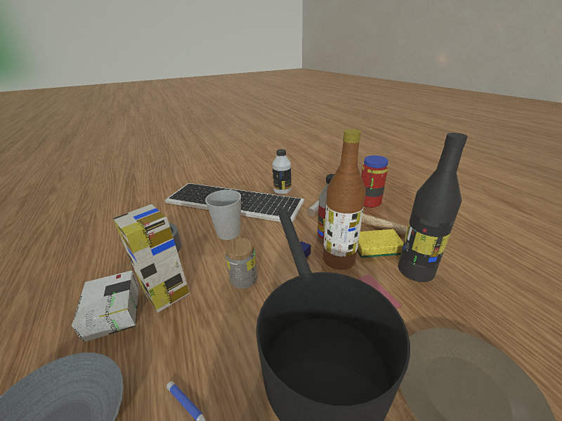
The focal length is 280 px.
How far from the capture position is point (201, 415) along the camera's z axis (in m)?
0.380

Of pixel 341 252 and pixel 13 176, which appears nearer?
pixel 341 252

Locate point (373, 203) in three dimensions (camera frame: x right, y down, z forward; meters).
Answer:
(0.277, -0.020, 0.830)

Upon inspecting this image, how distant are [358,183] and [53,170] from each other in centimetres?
130.9

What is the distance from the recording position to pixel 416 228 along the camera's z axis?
1.761ft

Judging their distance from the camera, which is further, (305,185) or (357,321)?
(305,185)

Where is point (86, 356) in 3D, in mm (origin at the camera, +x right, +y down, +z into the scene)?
(-298, 225, 424)

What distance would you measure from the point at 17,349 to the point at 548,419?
32.02 inches

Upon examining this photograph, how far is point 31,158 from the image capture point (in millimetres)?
1314

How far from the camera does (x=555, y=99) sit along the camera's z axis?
78.46 inches

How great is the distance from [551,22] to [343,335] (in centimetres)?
273.0

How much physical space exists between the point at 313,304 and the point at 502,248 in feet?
1.686

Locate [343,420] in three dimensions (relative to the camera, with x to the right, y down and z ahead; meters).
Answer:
(0.069, 0.231, 0.304)

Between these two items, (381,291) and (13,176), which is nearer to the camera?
(381,291)

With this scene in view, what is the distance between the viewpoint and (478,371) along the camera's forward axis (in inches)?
16.62

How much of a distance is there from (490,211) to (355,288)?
61.7 cm

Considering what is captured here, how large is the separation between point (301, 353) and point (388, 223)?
421 mm

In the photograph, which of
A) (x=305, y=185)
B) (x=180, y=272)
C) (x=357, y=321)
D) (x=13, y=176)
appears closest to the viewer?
(x=357, y=321)

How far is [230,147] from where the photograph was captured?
1.362m

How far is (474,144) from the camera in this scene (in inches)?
50.63

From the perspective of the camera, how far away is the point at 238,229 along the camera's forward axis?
2.400 feet

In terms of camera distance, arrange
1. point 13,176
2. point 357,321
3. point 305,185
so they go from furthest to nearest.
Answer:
point 13,176
point 305,185
point 357,321

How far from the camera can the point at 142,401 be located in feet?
1.328
